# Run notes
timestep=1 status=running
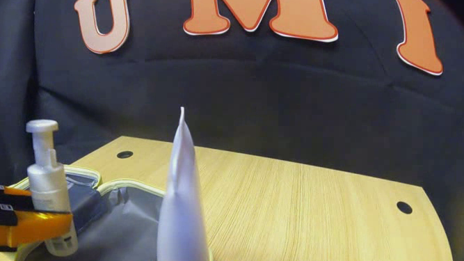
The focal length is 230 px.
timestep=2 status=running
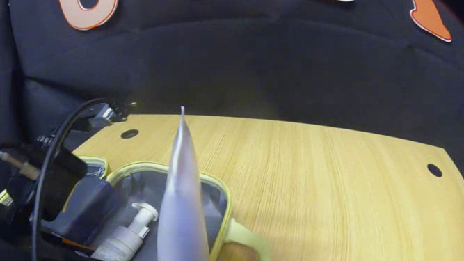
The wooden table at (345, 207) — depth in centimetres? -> approximately 33.2 centimeters
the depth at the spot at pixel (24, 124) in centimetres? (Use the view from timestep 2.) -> approximately 63.7 centimeters
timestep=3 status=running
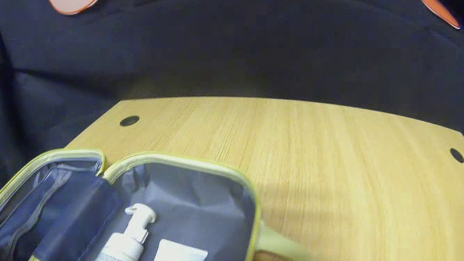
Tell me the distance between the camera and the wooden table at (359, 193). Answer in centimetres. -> approximately 29.7 centimeters
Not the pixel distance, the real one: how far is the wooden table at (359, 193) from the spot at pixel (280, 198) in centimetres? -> approximately 13.5 centimeters
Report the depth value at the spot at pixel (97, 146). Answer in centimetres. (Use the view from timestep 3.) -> approximately 44.1 centimeters
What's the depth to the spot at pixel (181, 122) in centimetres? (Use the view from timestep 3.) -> approximately 48.6 centimeters
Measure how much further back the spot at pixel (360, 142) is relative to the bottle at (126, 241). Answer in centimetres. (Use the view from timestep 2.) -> approximately 29.0 centimeters
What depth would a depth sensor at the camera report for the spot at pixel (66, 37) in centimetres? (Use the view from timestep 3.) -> approximately 46.3 centimeters
